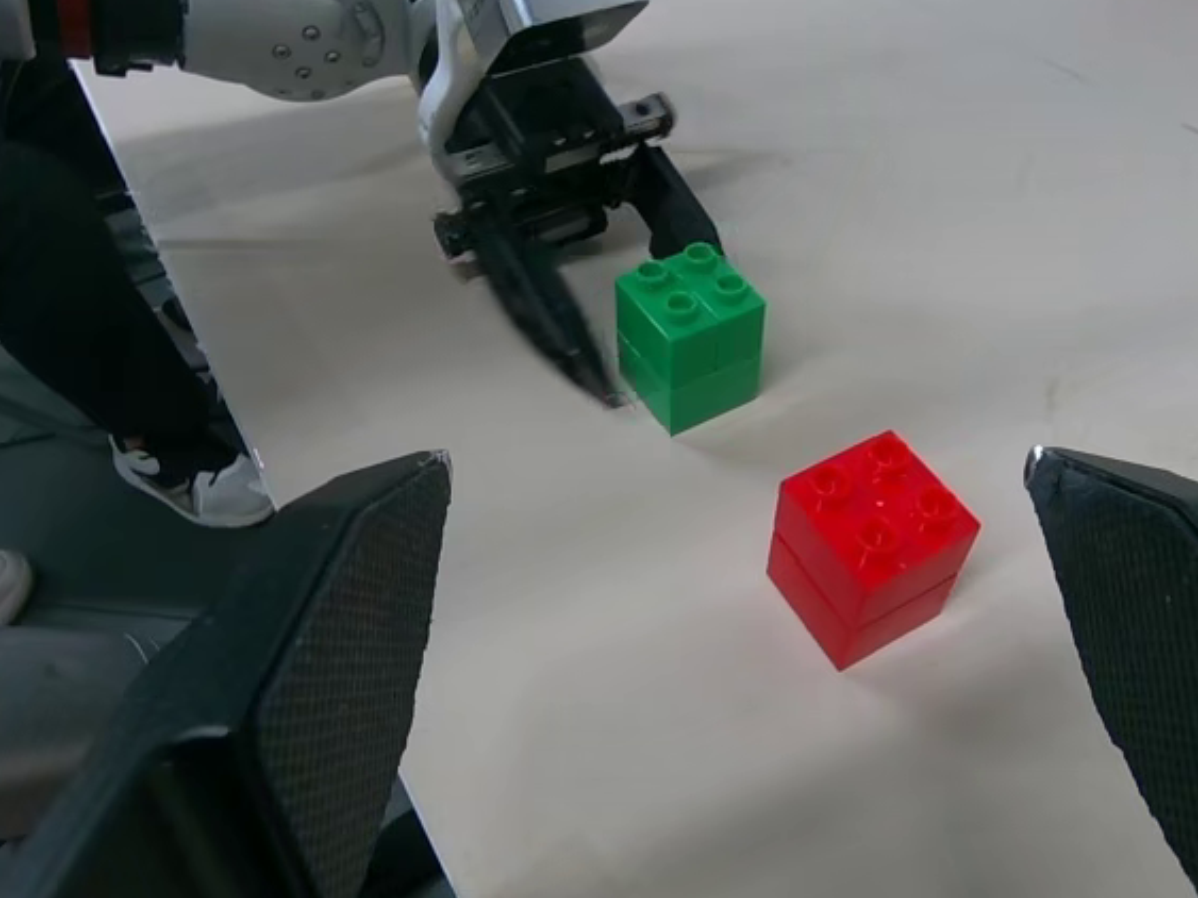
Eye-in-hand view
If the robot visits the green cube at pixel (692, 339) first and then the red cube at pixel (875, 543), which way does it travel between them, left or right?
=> right
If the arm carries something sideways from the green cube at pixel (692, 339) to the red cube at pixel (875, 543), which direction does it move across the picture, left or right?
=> right
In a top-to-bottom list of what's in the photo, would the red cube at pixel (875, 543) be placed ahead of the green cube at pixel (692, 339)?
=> no
